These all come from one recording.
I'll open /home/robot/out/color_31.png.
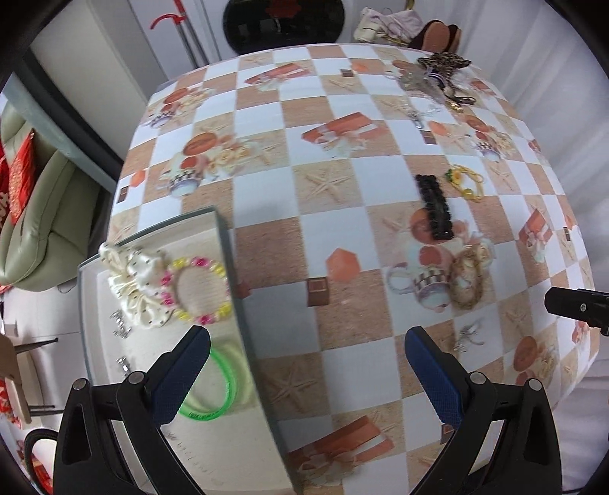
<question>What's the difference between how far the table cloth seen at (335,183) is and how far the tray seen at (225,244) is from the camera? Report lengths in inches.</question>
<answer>1.2</answer>
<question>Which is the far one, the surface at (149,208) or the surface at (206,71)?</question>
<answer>surface at (206,71)</answer>
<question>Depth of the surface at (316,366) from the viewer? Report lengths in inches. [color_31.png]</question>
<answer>7.5</answer>
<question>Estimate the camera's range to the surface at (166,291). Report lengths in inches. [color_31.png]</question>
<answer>7.4</answer>
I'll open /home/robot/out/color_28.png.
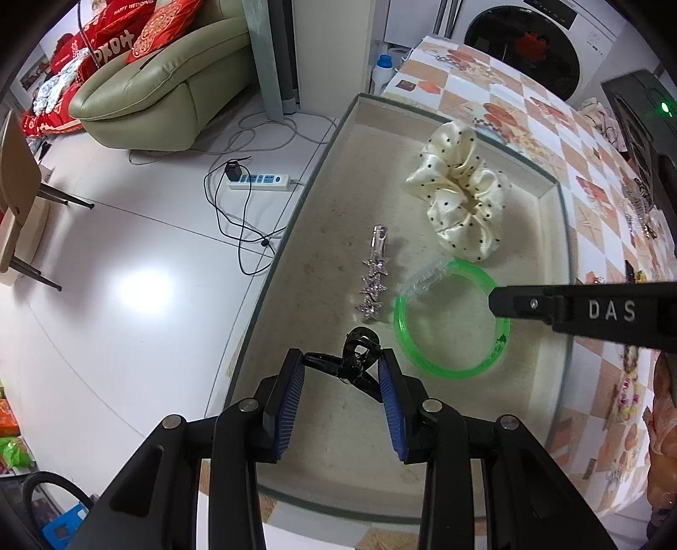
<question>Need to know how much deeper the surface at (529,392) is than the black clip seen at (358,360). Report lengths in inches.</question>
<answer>1.5</answer>
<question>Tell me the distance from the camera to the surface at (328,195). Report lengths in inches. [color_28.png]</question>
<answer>7.3</answer>
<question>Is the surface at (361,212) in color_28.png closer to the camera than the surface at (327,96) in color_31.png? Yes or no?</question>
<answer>Yes</answer>
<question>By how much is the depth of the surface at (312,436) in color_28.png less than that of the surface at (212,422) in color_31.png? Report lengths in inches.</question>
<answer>1.2</answer>
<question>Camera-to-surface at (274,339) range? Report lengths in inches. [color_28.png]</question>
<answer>6.1</answer>
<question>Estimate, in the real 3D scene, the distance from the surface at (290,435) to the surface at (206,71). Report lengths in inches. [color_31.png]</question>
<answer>22.8</answer>
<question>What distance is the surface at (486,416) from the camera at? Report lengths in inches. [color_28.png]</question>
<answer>5.9</answer>
